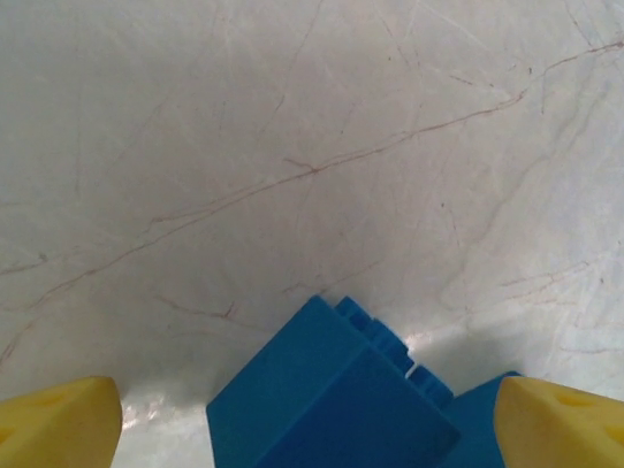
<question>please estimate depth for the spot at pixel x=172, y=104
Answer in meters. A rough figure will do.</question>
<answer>Depth: 0.09 m.</answer>
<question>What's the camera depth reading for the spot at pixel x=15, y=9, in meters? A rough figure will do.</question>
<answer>About 0.08 m from the camera.</answer>
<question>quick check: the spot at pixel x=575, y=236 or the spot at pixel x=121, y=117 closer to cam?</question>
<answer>It's the spot at pixel x=121, y=117.</answer>
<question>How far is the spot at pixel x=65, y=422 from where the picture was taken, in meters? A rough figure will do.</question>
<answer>The depth is 0.07 m.</answer>
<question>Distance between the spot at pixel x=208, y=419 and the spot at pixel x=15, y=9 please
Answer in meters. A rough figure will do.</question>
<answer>Just about 0.09 m.</answer>
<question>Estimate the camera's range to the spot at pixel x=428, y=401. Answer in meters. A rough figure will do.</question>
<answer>It's about 0.09 m away.</answer>
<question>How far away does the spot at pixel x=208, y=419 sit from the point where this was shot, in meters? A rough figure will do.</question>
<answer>Its depth is about 0.10 m.</answer>
